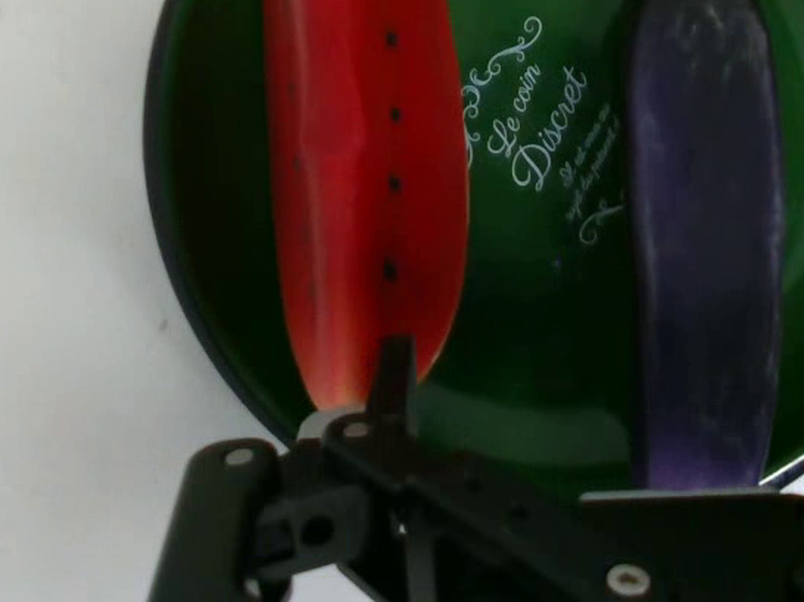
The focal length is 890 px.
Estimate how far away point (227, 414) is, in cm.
27.3
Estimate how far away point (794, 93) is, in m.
0.263
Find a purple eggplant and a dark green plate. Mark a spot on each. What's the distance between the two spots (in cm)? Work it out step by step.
Purple eggplant: pixel (707, 220), depth ≈ 22.4 cm
Dark green plate: pixel (536, 12), depth ≈ 27.1 cm
Difference in the image plane ≈ 7.5 cm
Depth difference = 27.1 − 22.4 = 4.7 cm
Straight-line distance = √(difference in the image plane² + depth difference²) = √(7.5² + 4.7²) = 8.9 cm
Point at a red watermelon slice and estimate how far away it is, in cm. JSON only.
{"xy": [360, 146], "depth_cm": 20.0}
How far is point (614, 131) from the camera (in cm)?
27.0
